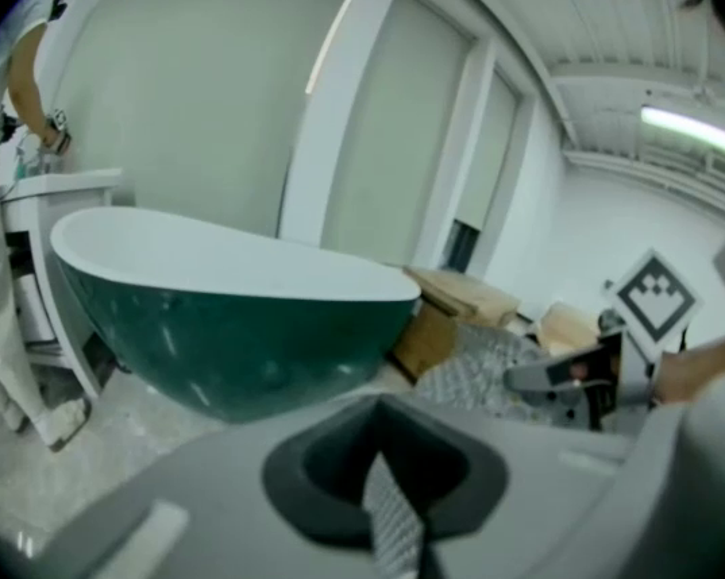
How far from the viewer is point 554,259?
7.194ft

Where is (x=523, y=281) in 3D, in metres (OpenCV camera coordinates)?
(2.231, -0.128, 2.364)

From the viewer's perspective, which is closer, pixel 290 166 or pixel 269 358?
pixel 269 358

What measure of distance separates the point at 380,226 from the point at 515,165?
5.158 ft

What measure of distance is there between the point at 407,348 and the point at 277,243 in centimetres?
82.1

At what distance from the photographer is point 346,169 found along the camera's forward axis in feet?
3.55

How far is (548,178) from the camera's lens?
175.2 cm

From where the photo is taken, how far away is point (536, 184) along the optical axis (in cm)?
166.7

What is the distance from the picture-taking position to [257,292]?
37.5cm

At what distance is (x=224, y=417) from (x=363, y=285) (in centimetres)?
79.9

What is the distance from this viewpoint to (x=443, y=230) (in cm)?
136.6

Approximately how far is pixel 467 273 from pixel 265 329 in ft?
6.92

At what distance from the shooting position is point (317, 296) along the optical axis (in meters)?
0.47

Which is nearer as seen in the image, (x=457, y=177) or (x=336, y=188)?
(x=336, y=188)

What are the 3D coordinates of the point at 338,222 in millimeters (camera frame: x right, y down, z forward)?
(-149, -408, 1198)

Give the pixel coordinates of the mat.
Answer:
(474, 366)

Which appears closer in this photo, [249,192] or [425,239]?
[249,192]

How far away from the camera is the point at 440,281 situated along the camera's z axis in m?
0.99
